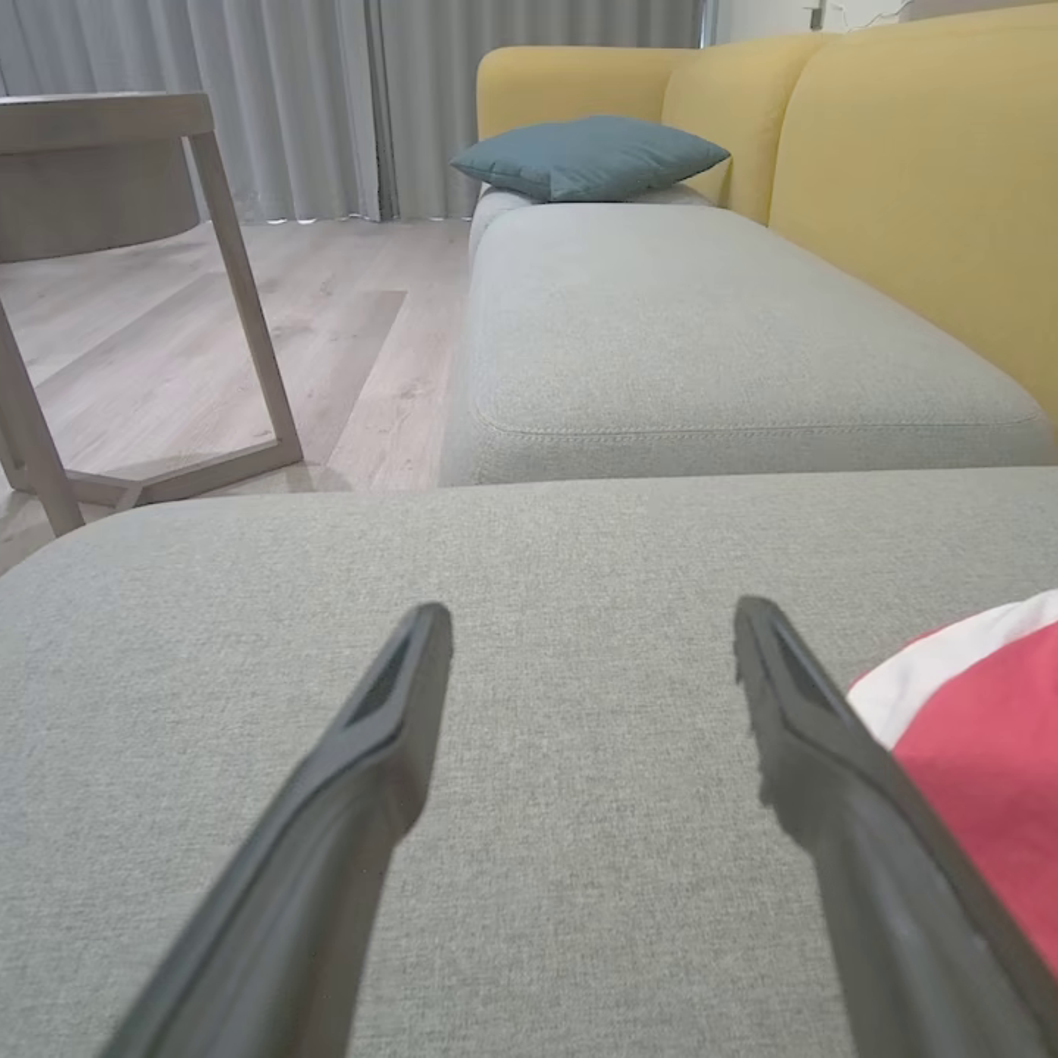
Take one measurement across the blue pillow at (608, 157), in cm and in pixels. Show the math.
Physical size ≈ 65.4 cm
Endpoints: (451, 163), (727, 153)
Apparent size = √((727 − 451)² + (163 − 153)²) = 276 px
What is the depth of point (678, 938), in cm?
20.1
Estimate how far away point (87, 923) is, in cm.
20.6
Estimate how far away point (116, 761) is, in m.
0.255
